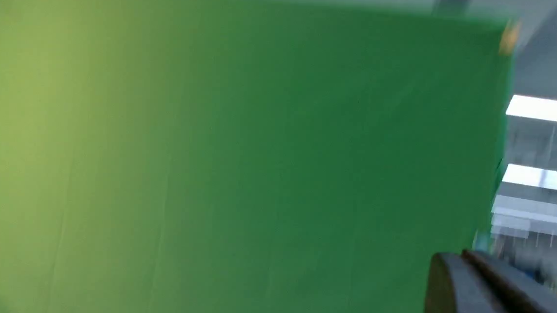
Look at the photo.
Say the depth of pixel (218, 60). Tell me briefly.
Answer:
It's about 67.5 cm away.
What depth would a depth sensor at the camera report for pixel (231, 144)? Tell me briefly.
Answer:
About 66.8 cm.
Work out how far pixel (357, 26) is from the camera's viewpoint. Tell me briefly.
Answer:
About 64.0 cm.
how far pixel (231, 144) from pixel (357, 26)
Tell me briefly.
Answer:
Around 25.2 cm.
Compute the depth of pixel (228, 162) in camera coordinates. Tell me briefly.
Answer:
Estimated at 66.7 cm.
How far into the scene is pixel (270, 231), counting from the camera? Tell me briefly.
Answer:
Looks like 65.3 cm.
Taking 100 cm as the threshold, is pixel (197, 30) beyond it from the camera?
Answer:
no
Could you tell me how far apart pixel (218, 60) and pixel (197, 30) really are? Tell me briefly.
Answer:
About 5.6 cm.
